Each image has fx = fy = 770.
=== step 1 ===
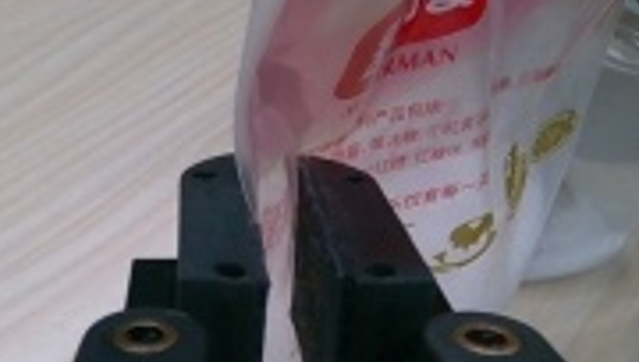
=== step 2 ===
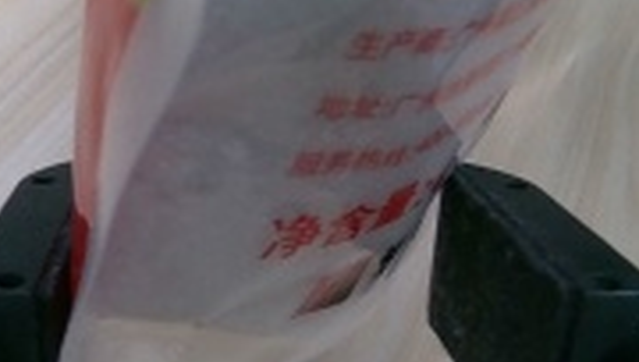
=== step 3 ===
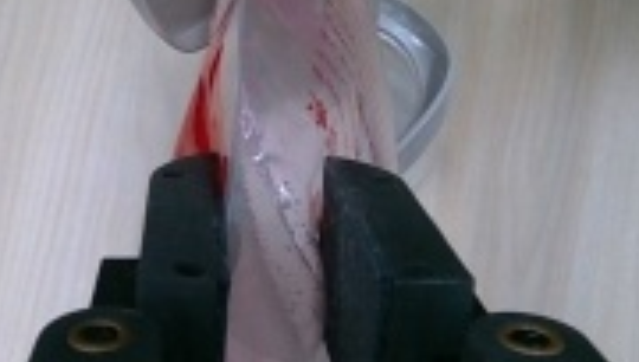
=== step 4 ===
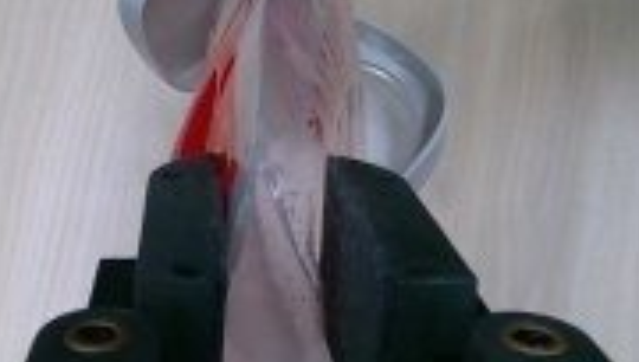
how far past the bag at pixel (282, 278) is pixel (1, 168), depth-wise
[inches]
12.4 inches farther.
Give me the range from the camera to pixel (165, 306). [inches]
Estimated at 3.1 inches.
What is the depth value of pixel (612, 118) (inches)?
Looks like 15.7 inches.
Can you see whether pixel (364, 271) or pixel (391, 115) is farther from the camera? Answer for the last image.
My answer is pixel (391, 115).
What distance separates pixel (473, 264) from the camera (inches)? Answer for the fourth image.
Roughly 15.1 inches.
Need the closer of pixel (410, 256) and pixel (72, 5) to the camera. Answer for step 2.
Pixel (410, 256), by the look of it.
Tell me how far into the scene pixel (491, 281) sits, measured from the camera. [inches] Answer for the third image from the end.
3.7 inches or so.
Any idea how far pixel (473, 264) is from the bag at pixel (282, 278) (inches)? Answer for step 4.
Estimated: 11.5 inches.
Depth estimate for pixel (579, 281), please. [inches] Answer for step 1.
The depth is 12.3 inches.
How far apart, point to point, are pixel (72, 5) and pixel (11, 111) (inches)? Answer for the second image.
Approximately 1.8 inches.
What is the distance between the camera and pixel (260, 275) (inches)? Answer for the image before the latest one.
Its depth is about 4.1 inches.
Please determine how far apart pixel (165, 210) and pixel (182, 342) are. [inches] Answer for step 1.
9.1 inches or so.
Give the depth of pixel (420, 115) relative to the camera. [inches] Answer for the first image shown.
Maybe 4.8 inches.
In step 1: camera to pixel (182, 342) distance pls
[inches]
About 2.9 inches from the camera.
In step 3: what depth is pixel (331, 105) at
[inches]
About 5.0 inches from the camera.
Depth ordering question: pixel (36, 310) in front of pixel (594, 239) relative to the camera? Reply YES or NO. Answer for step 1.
YES
